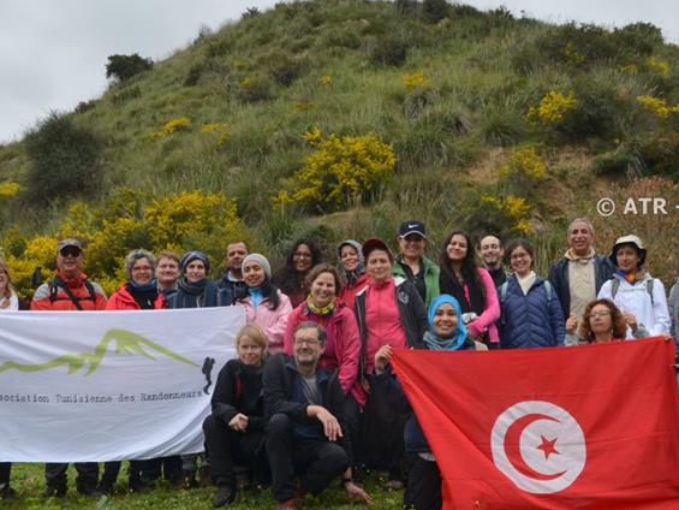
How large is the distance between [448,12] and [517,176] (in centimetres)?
1618

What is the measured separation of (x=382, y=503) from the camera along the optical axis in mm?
6380

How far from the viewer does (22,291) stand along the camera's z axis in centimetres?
1486

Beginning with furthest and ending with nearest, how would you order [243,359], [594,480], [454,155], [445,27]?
[445,27] > [454,155] > [243,359] > [594,480]

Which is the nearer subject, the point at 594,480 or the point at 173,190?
the point at 594,480

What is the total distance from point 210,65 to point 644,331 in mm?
26330

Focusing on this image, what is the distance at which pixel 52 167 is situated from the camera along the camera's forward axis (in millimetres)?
23001

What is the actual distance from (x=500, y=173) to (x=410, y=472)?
38.5 ft

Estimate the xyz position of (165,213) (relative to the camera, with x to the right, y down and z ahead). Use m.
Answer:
(-2.93, -0.70, 15.59)

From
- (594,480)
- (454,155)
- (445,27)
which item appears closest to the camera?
(594,480)

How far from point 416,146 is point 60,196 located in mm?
9296

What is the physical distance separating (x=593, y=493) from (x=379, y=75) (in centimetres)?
2042

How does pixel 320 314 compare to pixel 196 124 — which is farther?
pixel 196 124

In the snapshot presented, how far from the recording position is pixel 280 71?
27.4m

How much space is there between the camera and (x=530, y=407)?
5.75 metres

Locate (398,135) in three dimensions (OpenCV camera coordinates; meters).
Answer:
(1.20, -2.44, 18.81)

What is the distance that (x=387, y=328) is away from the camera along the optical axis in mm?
6756

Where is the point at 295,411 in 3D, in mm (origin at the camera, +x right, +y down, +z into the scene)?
(-300, 1062, 6252)

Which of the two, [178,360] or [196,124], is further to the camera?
[196,124]

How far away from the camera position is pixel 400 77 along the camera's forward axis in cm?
2393

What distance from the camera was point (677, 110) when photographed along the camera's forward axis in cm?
1881

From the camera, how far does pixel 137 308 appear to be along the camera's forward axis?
7.65 metres

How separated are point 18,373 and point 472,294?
11.8 feet
